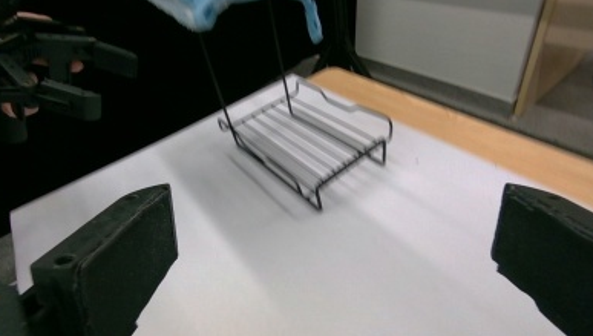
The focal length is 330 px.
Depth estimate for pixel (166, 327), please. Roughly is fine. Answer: 12 in
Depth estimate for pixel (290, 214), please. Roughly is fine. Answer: 15 in
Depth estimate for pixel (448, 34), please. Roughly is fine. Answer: 55 in
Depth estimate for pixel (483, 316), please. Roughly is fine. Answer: 10 in
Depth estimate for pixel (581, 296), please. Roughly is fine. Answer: 3 in
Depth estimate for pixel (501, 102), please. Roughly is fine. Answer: 54 in
